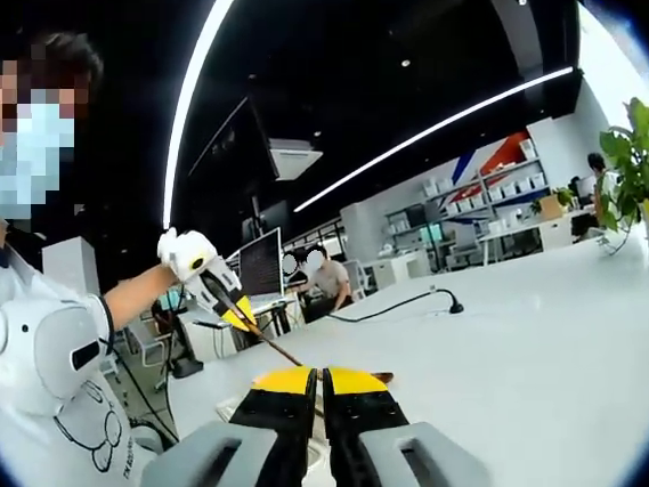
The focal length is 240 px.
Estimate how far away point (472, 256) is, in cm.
387.0
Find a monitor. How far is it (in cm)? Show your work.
Position in the image: (261, 273)
Edge pixels: (259, 237), (262, 294)
Apparent size = √((262 - 259)² + (294 - 237)²) = 57 px
Actual size ≈ 22.0 cm
Distance from the camera = focal length × actual size / apparent size = 240 × 22.0 / 57 = 92.6 cm
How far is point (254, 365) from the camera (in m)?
0.535
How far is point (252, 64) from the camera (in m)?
1.738
